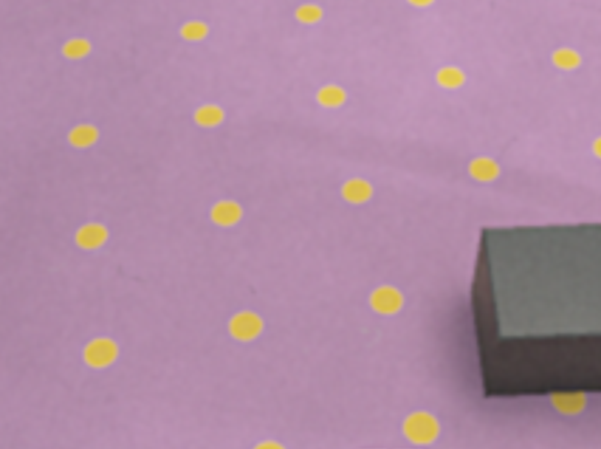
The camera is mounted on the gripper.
Q1. For the block located at column 585, row 309 and the surface at column 148, row 32, whose distance to the camera is larger?
A: the surface at column 148, row 32 B: the block located at column 585, row 309
A1. A

Q2. what depth is the surface at column 379, row 331 at
A: 28 inches B: 10 inches C: 17 inches D: 47 inches
A2. B

Q3. farther from camera: the surface at column 165, row 441 or the surface at column 548, row 83?
A: the surface at column 165, row 441 B: the surface at column 548, row 83
A3. B

